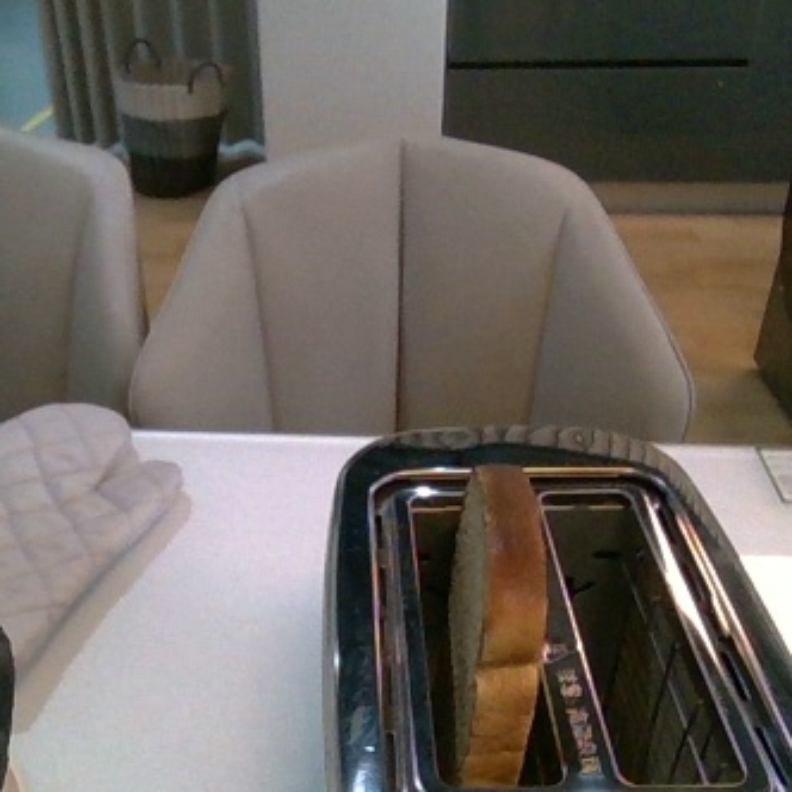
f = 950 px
forward distance from the jaw tips along the gripper's pointing direction to the bread at (x=497, y=616) (meters) = 0.14
left or right from the jaws to the bread at (x=497, y=616) = right
